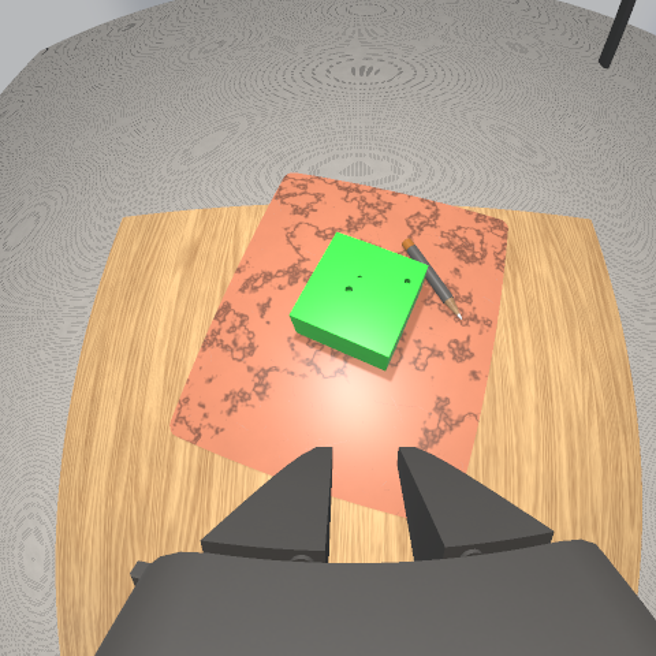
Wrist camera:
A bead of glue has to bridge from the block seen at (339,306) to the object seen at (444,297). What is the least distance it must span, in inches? 0.3
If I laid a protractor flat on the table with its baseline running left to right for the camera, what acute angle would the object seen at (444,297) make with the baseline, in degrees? 63
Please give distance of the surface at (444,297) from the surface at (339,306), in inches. 6.0
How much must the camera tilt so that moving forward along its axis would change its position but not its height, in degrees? 67
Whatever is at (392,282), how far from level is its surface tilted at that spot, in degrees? 0
